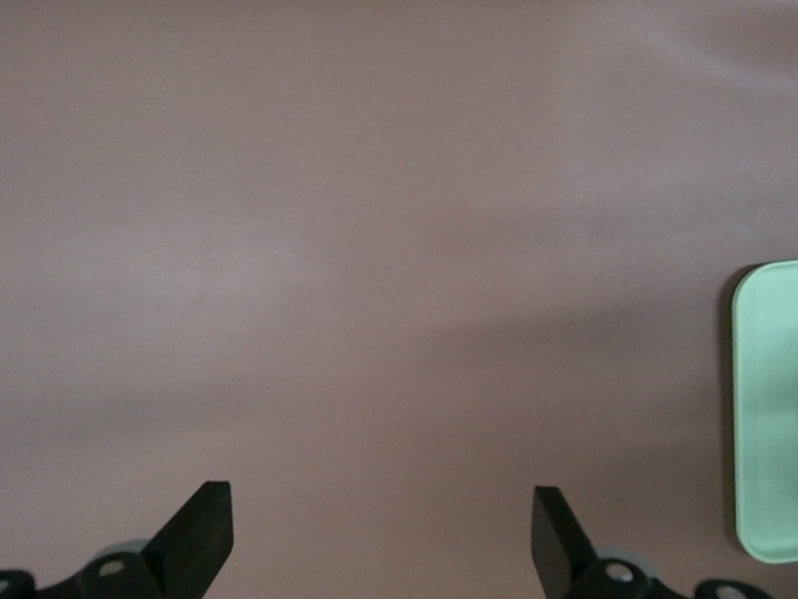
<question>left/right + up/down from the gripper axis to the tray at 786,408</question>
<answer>0.331 metres right, 0.037 metres down</answer>
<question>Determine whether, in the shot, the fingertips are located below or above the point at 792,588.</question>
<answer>Above</answer>
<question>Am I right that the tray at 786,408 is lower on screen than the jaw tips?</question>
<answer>No</answer>
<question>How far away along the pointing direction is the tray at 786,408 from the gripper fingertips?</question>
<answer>Approximately 0.271 metres</answer>
